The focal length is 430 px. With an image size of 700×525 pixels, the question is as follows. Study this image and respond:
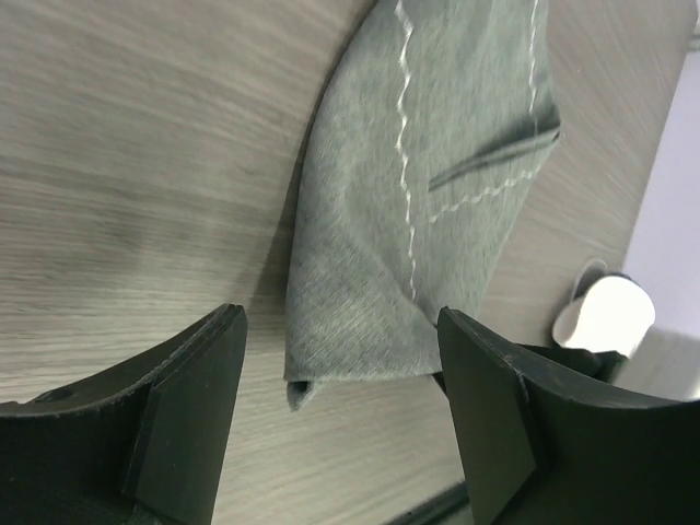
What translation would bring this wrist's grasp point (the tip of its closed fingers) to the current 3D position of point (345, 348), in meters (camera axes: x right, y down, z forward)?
(0.000, 0.022, 0.060)

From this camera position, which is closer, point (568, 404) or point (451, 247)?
point (568, 404)

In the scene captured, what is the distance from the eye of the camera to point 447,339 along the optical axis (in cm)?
13.7

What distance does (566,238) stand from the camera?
19.80 inches

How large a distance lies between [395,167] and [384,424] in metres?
0.19

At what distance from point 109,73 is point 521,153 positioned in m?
0.29

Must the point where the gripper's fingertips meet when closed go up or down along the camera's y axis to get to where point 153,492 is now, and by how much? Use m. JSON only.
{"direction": "down", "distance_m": 0.024}

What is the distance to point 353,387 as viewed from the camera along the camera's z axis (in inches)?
11.12

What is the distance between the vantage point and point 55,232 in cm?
14.5

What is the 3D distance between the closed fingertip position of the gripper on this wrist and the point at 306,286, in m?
0.06

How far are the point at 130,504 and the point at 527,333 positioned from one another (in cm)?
47.4

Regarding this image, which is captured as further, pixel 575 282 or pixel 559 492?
pixel 575 282

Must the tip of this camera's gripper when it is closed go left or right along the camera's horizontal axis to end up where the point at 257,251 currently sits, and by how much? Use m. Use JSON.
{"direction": "left", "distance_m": 0.041}

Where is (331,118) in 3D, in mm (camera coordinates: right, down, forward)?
(-9, -71, 207)

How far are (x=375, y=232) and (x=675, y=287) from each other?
71.1cm

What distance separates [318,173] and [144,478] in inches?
6.13

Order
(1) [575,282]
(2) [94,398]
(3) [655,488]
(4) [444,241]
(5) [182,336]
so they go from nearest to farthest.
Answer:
1. (3) [655,488]
2. (2) [94,398]
3. (5) [182,336]
4. (4) [444,241]
5. (1) [575,282]

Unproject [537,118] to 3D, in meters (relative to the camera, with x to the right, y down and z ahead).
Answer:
(0.156, -0.122, 0.356)

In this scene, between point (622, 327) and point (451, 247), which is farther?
point (622, 327)

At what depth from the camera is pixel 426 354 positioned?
0.25 m

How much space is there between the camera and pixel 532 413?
0.252 ft

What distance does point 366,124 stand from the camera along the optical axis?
225 mm

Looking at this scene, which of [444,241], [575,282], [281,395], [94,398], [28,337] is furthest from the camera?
[575,282]

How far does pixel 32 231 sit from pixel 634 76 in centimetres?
66.9

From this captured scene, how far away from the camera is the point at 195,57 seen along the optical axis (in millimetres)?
164

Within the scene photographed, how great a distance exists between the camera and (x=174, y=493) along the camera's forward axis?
0.09 metres

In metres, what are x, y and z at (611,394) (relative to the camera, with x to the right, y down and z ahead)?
(0.046, 0.023, 0.074)
